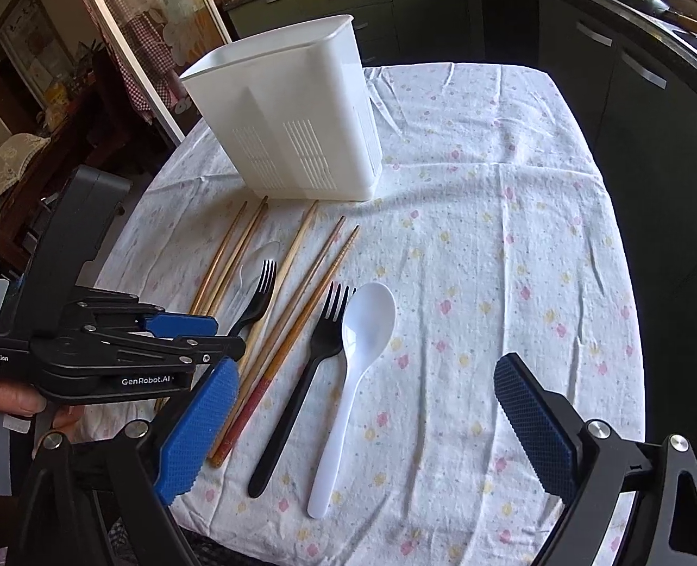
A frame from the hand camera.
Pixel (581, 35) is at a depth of 469 millimeters.
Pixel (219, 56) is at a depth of 240 millimeters.
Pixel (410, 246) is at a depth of 264 millimeters.
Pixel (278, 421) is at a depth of 220 millimeters.
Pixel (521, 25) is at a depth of 767 millimeters.
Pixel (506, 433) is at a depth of 176 millimeters.
